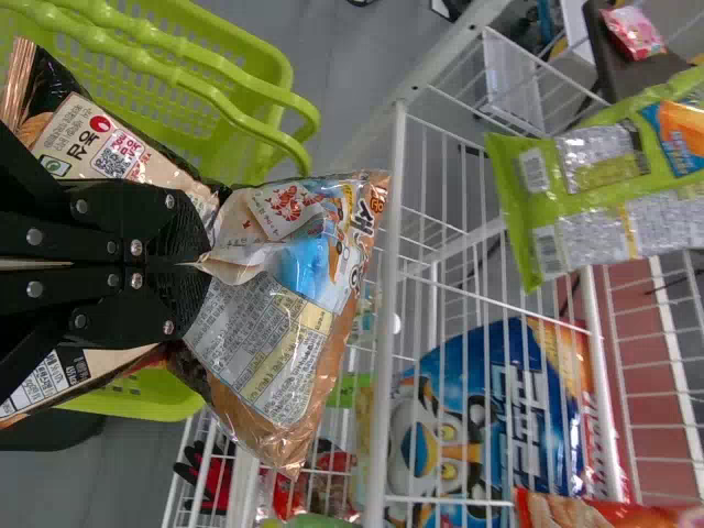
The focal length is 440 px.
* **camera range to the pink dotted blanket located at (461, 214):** Not in the image.
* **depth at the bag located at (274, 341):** 16.6 centimetres.
